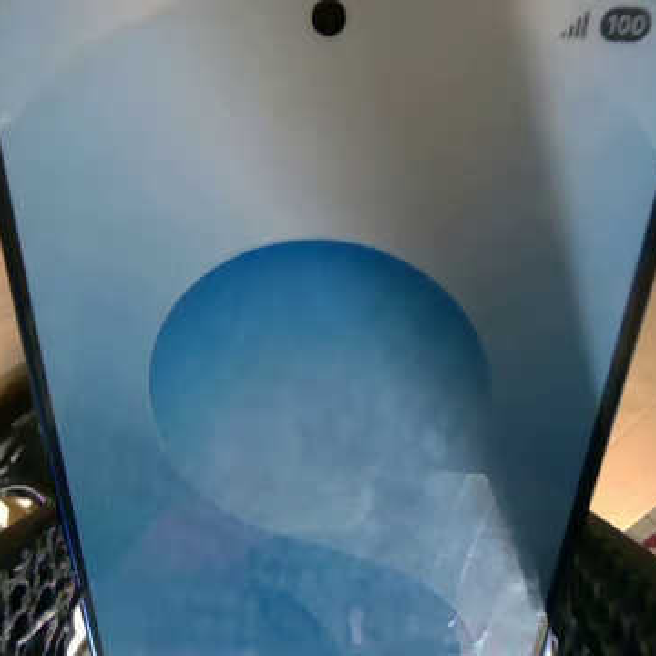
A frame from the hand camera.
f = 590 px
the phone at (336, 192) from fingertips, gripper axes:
right: 0.003 m; up: 0.056 m; back: 0.002 m
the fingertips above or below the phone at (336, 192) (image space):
below
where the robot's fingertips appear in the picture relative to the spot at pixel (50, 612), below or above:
above
